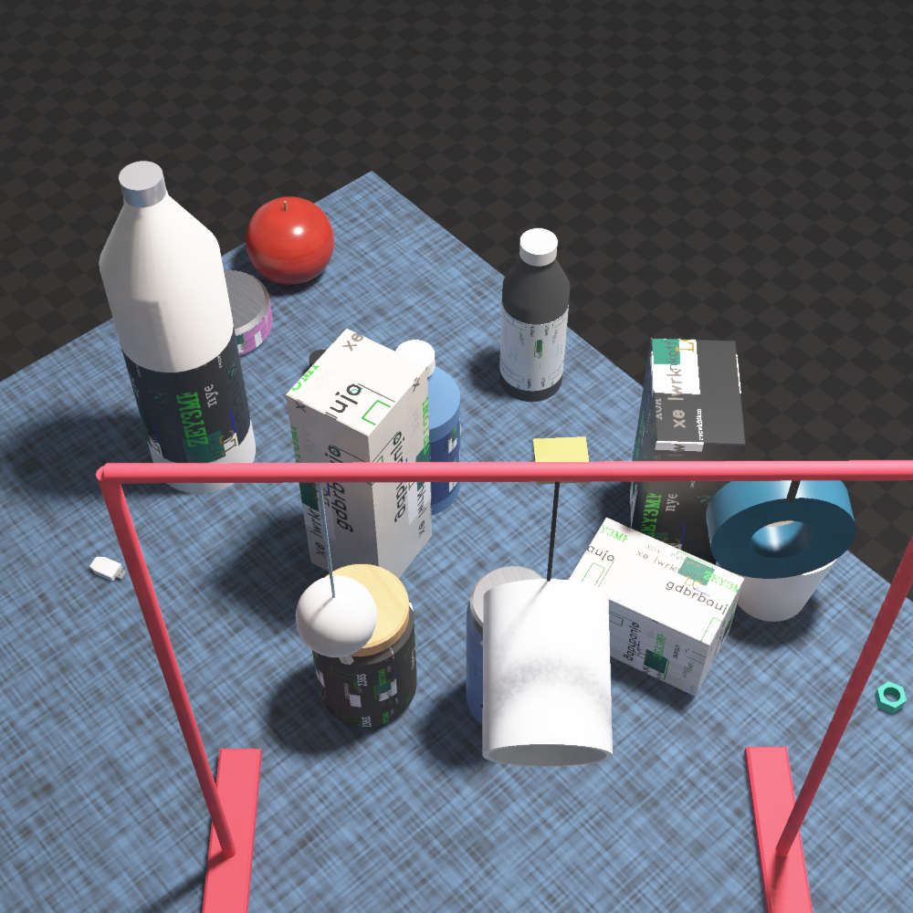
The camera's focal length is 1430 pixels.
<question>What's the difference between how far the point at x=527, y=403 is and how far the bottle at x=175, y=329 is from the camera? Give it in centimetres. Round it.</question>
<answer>22 centimeters.</answer>
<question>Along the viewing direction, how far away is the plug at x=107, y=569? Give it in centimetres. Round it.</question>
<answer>It's about 115 centimeters away.</answer>
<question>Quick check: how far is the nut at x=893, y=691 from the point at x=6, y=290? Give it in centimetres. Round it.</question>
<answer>181 centimeters or so.</answer>
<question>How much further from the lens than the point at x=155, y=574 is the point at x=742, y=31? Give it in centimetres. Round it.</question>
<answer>Something like 173 centimeters.</answer>
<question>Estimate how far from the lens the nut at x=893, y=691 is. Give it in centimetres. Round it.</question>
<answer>Depth: 109 centimeters.</answer>
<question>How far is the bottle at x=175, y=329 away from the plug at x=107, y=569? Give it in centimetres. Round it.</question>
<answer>Roughly 22 centimeters in a straight line.</answer>
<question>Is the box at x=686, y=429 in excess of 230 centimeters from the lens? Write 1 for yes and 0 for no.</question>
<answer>0</answer>
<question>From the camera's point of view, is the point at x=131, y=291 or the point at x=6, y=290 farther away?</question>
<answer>It would be the point at x=6, y=290.</answer>
